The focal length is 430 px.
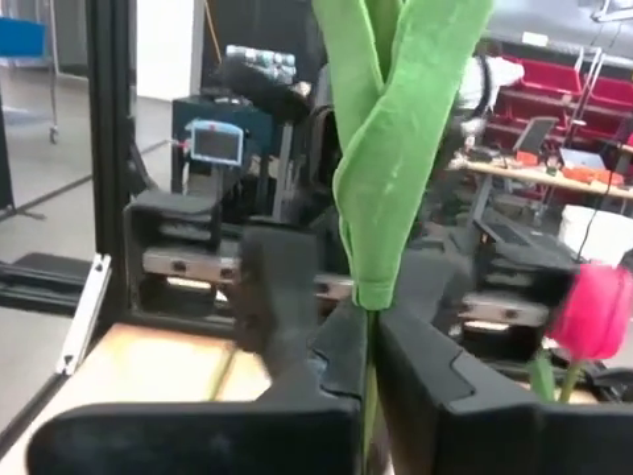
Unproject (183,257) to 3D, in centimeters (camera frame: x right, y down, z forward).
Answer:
(-5.4, 0.8, 17.7)

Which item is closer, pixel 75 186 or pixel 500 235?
pixel 500 235

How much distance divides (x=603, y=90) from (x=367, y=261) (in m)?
4.64

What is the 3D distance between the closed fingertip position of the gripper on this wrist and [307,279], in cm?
5.1

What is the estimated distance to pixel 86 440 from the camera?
3.5cm

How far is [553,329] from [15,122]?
184.66 inches

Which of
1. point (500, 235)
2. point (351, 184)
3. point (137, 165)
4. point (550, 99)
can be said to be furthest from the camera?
point (550, 99)

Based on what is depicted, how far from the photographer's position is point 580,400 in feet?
1.98

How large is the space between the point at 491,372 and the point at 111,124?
537mm

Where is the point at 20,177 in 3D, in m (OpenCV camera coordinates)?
(-2.240, -0.453, 3.261)

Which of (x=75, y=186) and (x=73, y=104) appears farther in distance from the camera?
(x=73, y=104)

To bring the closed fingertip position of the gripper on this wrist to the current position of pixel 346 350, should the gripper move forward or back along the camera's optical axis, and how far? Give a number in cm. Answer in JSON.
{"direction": "back", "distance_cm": 3.5}

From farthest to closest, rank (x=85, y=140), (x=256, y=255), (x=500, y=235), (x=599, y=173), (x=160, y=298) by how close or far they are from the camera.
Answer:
1. (x=85, y=140)
2. (x=599, y=173)
3. (x=500, y=235)
4. (x=160, y=298)
5. (x=256, y=255)

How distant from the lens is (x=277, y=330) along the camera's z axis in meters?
0.15

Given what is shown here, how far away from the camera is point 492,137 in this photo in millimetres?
3512

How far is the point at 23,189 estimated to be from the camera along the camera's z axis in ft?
10.18

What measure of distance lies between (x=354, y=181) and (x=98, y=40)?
1.624ft

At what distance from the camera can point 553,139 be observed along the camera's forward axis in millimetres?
3637

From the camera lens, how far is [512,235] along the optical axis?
2341mm

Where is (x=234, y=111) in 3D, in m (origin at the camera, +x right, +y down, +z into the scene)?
(-0.482, -0.738, 2.510)

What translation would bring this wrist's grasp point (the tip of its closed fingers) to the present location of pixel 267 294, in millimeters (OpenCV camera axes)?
(-32, 2, 49)

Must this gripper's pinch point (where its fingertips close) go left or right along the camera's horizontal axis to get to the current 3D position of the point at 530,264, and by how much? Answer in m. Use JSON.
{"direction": "right", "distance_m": 0.077}

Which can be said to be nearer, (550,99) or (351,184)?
(351,184)

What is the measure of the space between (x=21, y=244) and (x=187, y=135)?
1.11 metres

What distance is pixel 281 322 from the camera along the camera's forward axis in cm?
15.1

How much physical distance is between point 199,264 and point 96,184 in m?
0.43

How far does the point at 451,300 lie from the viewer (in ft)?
0.53
